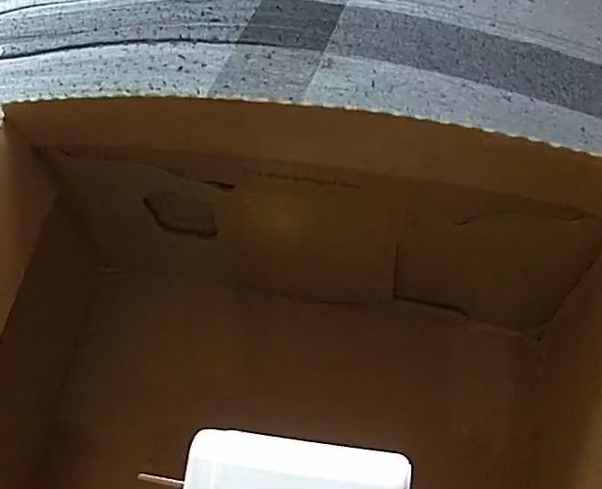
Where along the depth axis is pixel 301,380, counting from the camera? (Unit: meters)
0.234 m

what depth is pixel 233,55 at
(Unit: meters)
0.341 m

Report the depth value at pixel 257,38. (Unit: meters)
0.348 m

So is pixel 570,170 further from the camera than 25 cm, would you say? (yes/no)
No

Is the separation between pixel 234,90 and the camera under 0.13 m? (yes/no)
No

